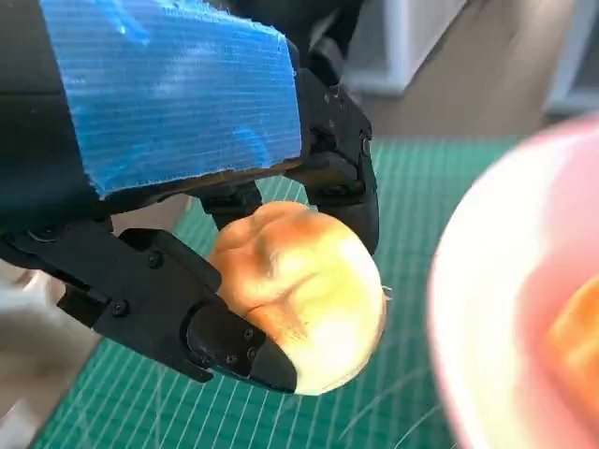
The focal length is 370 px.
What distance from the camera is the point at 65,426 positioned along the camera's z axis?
212mm

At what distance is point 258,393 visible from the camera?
200 millimetres

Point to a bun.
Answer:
(299, 295)

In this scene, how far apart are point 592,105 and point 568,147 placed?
1.429 meters

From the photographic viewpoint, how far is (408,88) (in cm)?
158.1

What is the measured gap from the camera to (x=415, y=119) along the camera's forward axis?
1426mm

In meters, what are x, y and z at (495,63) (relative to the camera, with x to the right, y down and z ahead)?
(0.848, -0.705, 1.562)

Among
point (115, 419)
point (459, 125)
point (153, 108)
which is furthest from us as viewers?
point (459, 125)

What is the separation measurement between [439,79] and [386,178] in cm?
150.7

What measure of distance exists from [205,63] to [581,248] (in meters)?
0.188

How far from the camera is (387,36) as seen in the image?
1363 millimetres

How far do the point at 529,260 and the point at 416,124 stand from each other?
1349 mm

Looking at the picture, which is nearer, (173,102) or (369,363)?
(173,102)

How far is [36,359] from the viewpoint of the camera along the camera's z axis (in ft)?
0.815

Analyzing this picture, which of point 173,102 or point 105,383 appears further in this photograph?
point 105,383

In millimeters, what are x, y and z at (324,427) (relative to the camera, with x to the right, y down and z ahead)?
(13, 100, 181)

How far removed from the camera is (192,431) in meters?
0.194

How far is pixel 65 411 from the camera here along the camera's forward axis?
21.8 cm
